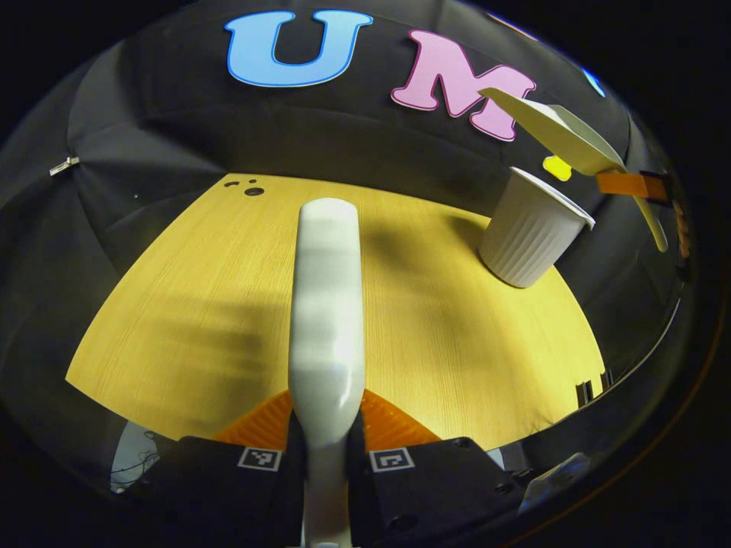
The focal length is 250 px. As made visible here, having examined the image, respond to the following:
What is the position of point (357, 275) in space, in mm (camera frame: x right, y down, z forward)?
(-4, 1, 126)

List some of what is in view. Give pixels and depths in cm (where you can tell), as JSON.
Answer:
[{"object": "small broom", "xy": [327, 304], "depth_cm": 11.2}, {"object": "white dustpan", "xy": [556, 125]}, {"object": "white ribbed garbage bin", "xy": [531, 231]}, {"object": "wooden desktop", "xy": [194, 320], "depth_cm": 26.4}]

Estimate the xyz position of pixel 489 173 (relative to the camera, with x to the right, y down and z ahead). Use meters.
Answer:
(0.383, -0.332, 0.598)

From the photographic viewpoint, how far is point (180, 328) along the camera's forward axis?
0.247 metres

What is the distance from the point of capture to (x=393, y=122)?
1.565 ft

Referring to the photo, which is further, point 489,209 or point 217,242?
point 489,209

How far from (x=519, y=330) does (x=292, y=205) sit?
585 mm

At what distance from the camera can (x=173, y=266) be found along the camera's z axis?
1.040 ft

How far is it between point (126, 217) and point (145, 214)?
0.220ft

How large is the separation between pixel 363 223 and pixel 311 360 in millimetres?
476

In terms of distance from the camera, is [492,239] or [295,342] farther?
[492,239]

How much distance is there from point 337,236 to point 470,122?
0.606m

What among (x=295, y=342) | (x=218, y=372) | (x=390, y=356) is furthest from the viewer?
(x=390, y=356)

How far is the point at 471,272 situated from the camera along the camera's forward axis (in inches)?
19.94

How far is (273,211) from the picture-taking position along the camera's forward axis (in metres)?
0.500

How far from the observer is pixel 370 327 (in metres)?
0.340

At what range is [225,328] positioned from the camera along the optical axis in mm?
271

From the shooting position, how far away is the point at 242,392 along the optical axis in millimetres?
218
